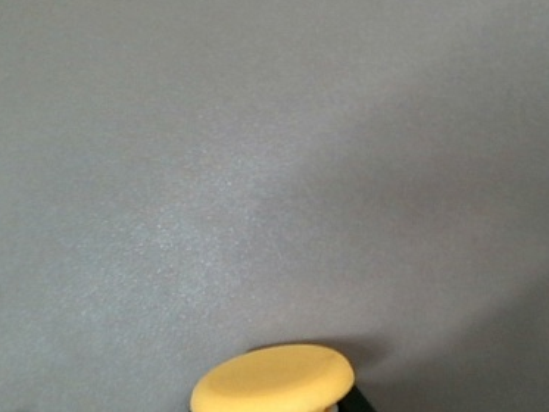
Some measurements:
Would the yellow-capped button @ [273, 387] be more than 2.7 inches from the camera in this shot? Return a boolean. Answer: true
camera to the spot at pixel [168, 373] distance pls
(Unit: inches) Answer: The camera is 6.7 inches from the spot at pixel [168, 373].
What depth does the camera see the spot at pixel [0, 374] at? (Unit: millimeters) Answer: The spot at pixel [0, 374] sits about 182 millimeters away.
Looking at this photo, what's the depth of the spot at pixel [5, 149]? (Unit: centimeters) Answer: 18.1 centimeters, roughly.
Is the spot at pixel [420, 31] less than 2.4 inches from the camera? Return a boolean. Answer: false
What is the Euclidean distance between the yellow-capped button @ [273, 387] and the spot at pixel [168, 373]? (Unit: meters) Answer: Approximately 0.050 meters.
